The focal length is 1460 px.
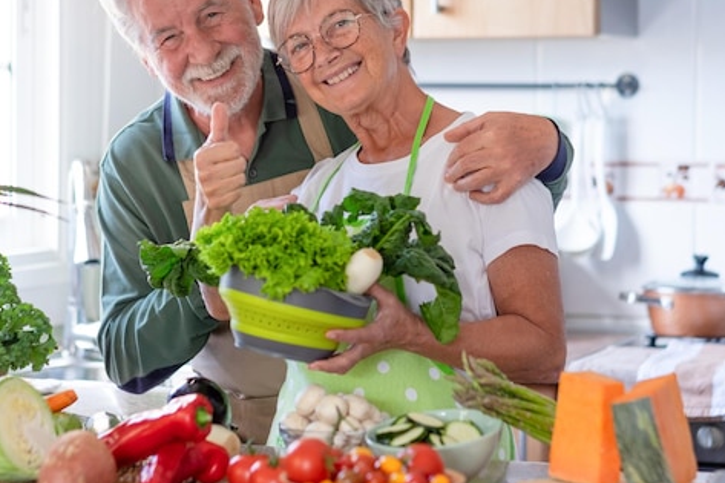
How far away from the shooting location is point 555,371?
6.96 feet

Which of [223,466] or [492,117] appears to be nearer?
[223,466]

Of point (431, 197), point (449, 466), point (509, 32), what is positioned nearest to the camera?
point (449, 466)

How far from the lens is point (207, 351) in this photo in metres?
2.58

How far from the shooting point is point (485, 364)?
1.82m

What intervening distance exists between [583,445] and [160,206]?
1.04 meters

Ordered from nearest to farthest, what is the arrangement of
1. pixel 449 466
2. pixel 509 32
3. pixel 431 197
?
pixel 449 466, pixel 431 197, pixel 509 32

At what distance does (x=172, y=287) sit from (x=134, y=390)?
0.50 m

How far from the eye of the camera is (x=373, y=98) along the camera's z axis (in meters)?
2.15

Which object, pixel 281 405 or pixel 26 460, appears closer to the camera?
pixel 26 460

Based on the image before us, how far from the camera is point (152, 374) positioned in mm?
2445

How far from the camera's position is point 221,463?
5.91 ft

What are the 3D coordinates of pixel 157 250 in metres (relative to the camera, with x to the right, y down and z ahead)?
(-0.29, 0.01, 2.03)

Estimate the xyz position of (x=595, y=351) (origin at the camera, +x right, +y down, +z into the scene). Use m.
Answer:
(0.57, 0.27, 3.57)

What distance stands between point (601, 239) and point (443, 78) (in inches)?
26.0

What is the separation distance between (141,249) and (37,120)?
2178mm

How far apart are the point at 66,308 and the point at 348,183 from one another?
1933 millimetres

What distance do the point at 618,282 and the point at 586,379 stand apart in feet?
8.05

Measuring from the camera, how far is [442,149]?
7.12ft

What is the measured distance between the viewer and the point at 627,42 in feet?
13.4

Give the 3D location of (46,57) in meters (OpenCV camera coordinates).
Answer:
(-0.88, -0.52, 4.08)

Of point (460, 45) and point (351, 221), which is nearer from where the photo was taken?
point (351, 221)

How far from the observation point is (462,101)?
4.25 meters
